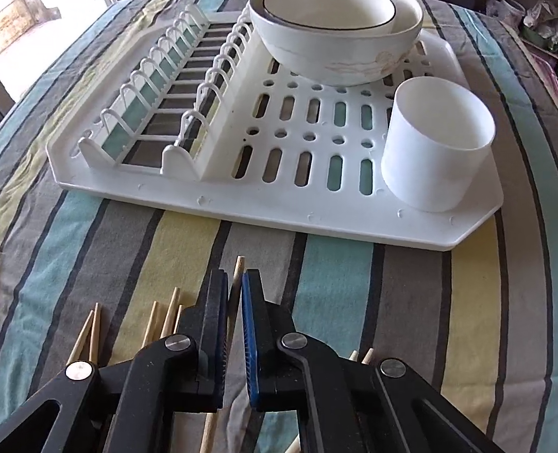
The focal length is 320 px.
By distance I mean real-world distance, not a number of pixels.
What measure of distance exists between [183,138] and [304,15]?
0.538ft

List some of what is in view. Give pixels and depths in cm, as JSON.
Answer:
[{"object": "white cup", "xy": [435, 149], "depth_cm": 15.1}, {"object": "white dish rack", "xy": [285, 221], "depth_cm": 19.5}]

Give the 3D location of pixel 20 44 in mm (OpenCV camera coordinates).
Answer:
(-2554, -1829, 1999)

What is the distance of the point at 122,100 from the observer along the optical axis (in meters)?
0.249

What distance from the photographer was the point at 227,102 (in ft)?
0.816

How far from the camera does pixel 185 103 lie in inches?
10.32

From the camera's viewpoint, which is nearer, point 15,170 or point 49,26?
point 15,170

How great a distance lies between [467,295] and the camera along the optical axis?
18.1 cm

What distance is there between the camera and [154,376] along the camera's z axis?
6.5 cm

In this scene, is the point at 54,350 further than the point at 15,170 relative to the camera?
No

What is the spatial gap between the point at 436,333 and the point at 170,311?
165 millimetres

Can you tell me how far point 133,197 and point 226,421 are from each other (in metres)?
0.162

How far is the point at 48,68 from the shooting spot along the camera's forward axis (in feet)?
1.146

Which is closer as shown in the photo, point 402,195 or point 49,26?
point 402,195

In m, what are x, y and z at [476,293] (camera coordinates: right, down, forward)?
(0.135, 0.047, 0.181)

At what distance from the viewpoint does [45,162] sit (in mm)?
251

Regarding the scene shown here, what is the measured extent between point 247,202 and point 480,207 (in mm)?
163

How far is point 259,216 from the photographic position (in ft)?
0.649
